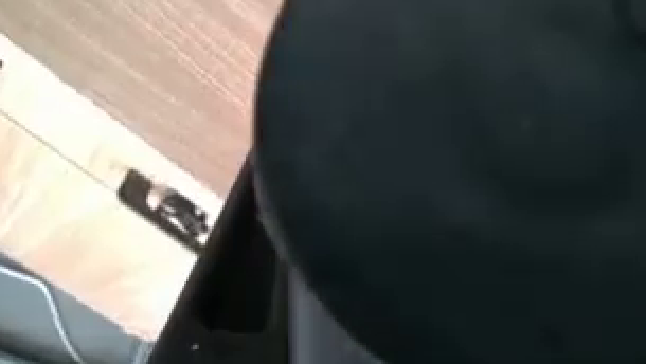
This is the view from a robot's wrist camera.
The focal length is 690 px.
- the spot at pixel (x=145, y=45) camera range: 425 millimeters.
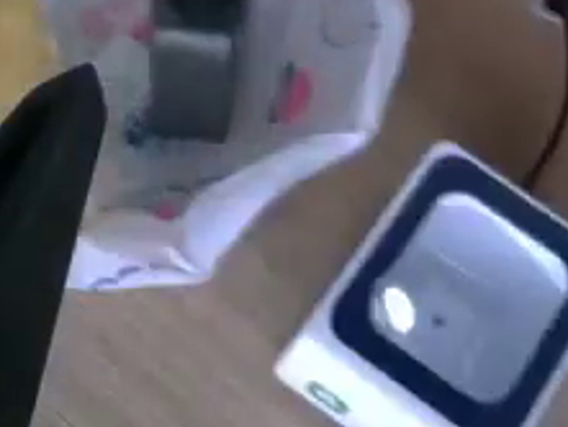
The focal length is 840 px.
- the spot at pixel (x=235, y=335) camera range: 380 millimeters.
